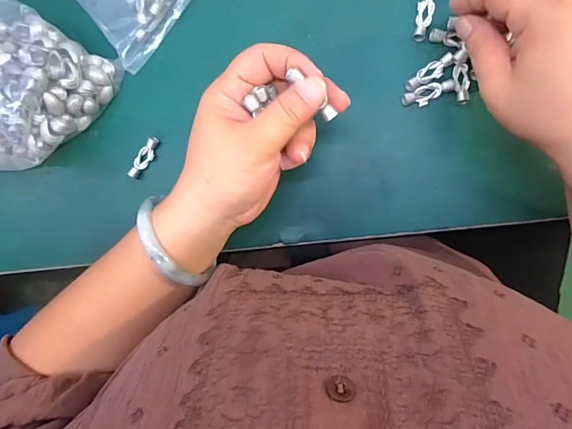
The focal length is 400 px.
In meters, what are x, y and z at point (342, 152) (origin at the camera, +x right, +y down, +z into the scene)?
(0.044, -0.048, 0.308)

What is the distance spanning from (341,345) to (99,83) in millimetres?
271

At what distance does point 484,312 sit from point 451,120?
0.154 m

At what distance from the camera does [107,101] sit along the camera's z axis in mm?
326

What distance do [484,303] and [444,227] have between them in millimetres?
102

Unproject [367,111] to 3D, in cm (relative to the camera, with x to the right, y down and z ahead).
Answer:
(6.2, -7.8, 30.2)

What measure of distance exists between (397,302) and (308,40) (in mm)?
210

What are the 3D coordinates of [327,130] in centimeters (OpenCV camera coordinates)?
(3.2, -6.5, 30.7)

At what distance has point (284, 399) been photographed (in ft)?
0.584

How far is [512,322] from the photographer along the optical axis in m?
0.201

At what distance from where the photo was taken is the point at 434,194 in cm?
30.5

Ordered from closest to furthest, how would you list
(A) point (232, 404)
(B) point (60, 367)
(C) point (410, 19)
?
(A) point (232, 404), (B) point (60, 367), (C) point (410, 19)

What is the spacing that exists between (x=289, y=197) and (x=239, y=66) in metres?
0.115

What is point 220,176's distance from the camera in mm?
227

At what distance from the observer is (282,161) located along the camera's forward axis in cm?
25.1

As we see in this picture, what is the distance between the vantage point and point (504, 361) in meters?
0.182

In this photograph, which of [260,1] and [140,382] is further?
[260,1]

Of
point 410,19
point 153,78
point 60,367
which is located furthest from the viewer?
point 153,78

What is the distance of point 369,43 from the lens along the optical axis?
30.5cm

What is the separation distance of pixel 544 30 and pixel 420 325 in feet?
0.525

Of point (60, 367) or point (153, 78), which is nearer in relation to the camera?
point (60, 367)

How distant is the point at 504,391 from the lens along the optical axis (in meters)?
0.172
